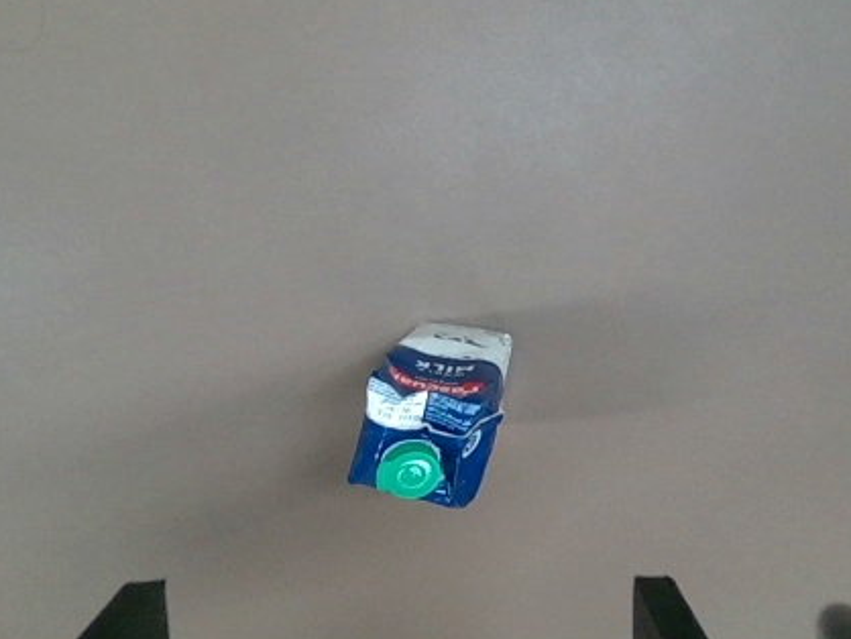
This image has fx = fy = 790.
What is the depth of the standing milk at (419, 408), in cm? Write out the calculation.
Physical span ≈ 7.8 cm
Opposite edges: (366, 398), (500, 424)
Apparent span = √((500 - 366)² + (424 - 398)²) = 136 px
Depth = focal length · physical span / apparent span = 790 · 7.8 / 136 = 45.3 cm
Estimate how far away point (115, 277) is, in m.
0.61
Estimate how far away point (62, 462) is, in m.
0.63
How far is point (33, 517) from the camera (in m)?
0.64
